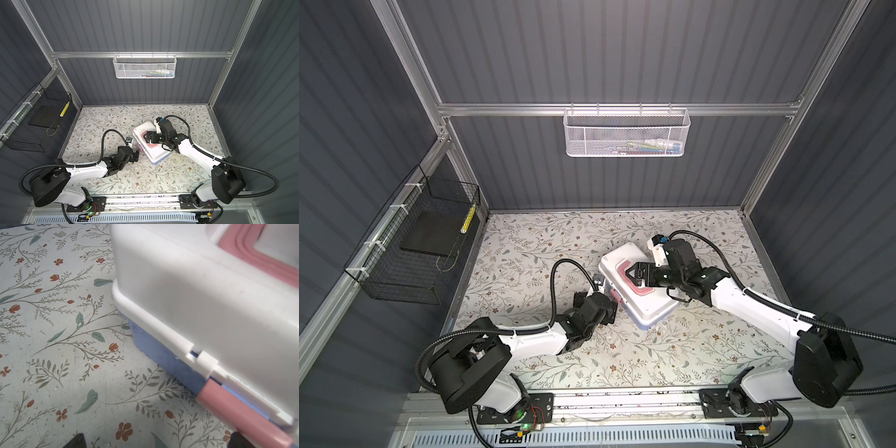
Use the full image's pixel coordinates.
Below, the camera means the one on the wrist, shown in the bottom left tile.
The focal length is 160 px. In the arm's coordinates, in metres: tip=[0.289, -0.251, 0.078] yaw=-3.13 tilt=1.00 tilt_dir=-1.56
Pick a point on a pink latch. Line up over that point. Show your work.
Pink latch: at (244, 418)
Going straight down, the gripper lands at: (156, 446)
Error right in the picture ≈ 0.048 m
Error up in the picture ≈ 0.009 m
Picture right, in the arm's axes = (cos(yaw), sin(yaw)) = (cos(-3.13), sin(-3.13)) = (-1.000, -0.012)
Picture up, in the arm's axes = (-sin(yaw), cos(yaw)) = (0.012, -1.000)
Move = error right × picture right + error up × picture up = 0.048 × (-1.000, -0.012) + 0.009 × (0.012, -1.000) = (-0.048, -0.010) m
Target = tip + move = (0.289, -0.251) + (-0.048, -0.010) = (0.241, -0.261) m
Length of the move = √((-0.048)² + (-0.010)²) = 0.049 m
Lined up before moving (within 0.02 m)? 0.049 ≥ 0.02, so no
